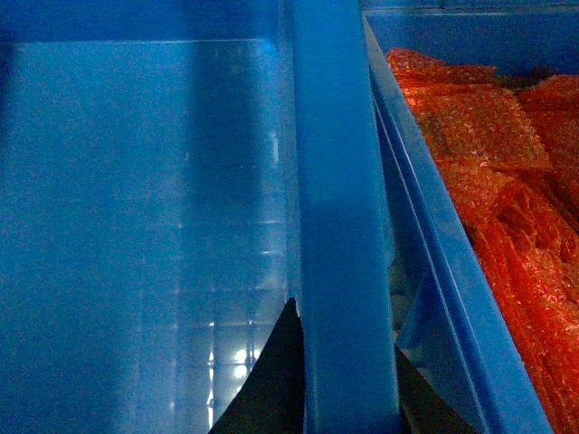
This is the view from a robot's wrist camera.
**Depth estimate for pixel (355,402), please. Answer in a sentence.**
The estimated depth of pixel (355,402) from the camera is 6.4 cm.

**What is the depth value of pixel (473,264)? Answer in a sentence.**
From the look of it, pixel (473,264) is 17.8 cm from the camera.

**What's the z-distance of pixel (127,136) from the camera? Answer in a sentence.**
Along the camera's viewing axis, pixel (127,136) is 25.0 cm out.

